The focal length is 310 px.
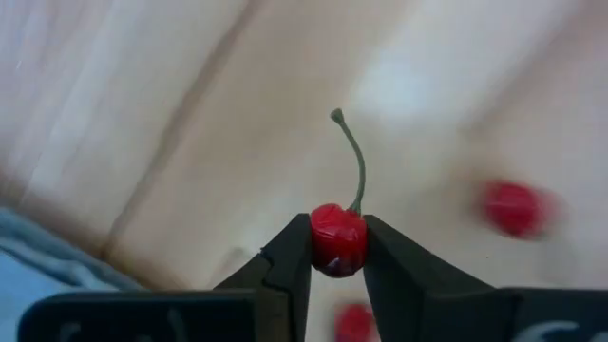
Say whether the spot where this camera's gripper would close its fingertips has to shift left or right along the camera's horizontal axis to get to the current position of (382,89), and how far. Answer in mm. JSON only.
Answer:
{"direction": "right", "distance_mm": 19}

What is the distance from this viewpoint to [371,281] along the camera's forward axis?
0.293 feet

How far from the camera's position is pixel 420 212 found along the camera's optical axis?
133 millimetres

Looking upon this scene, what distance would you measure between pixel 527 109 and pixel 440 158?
38 mm

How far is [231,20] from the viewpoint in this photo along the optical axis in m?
0.110

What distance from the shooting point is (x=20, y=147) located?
0.409 feet

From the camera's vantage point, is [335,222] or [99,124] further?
[99,124]

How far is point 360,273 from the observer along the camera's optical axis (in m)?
0.142

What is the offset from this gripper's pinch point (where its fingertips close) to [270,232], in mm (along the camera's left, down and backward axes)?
(26, 7, -27)

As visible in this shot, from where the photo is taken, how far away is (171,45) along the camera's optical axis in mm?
113

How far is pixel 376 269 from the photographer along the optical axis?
0.085 metres

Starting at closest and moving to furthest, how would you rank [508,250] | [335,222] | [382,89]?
[335,222], [382,89], [508,250]

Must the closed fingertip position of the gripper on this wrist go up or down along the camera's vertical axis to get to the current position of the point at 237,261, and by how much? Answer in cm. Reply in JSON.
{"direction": "down", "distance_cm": 2.1}

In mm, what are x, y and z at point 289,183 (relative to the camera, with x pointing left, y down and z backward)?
(7, 4, -129)

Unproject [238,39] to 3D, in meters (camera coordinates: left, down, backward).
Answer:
(0.025, -0.049, -0.112)

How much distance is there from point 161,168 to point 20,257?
2.61 inches

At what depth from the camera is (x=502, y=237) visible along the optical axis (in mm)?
137

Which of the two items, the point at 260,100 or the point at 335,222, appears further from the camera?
the point at 260,100

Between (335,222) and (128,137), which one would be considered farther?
(128,137)

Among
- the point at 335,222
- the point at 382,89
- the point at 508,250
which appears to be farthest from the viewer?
the point at 508,250

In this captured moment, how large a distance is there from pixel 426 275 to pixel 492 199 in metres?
0.071

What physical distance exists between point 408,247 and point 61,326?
70 mm

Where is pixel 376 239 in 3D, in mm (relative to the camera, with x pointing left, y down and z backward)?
(-19, 18, -85)

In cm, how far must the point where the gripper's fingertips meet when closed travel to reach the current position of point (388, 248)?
3.4

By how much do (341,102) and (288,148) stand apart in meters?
0.028

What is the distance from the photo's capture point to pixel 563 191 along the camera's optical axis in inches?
5.13

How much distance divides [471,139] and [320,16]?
0.076 meters
